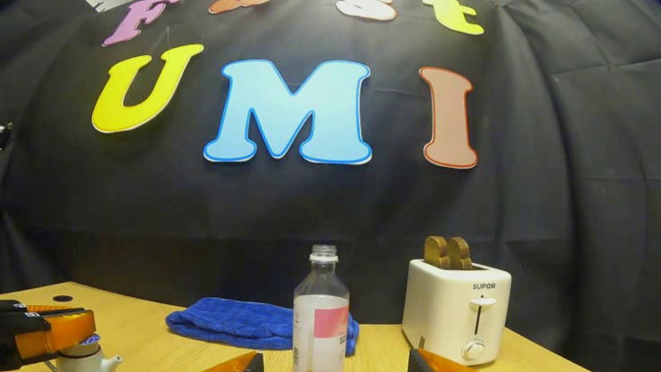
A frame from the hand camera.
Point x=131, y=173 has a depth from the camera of 22.1 in.
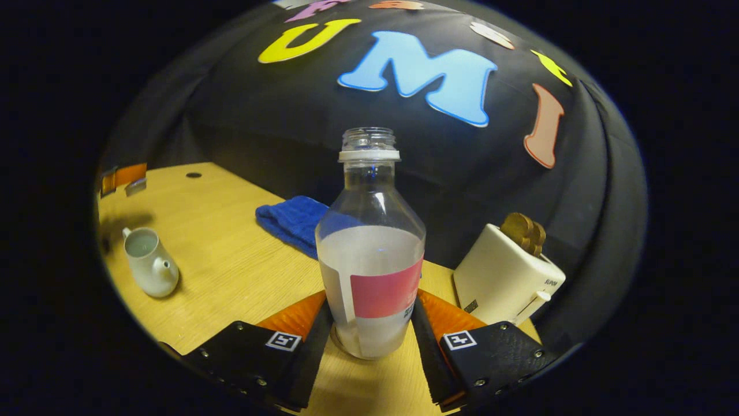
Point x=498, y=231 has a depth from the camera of 10.7 in.
